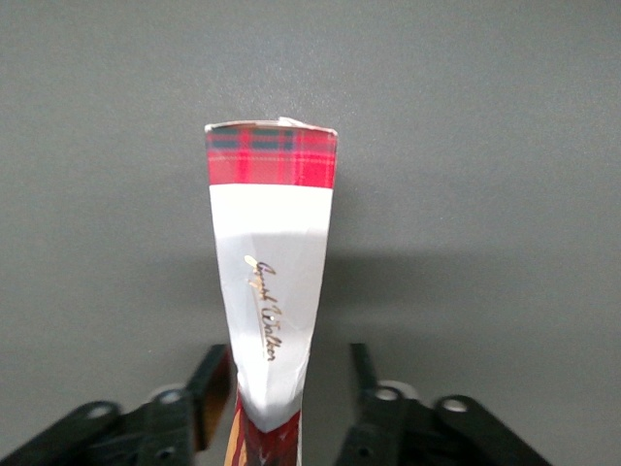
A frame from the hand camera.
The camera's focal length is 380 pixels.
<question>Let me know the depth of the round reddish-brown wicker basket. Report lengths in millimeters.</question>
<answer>I can't find the round reddish-brown wicker basket in this picture.</answer>
<question>In this picture, how far from the camera is the spot at pixel 166,234? Report lengths in millimeters.</question>
<answer>About 222 mm</answer>
<question>How far from the camera would you say the red cookie box is? Report lengths in millimeters.</question>
<answer>About 117 mm</answer>
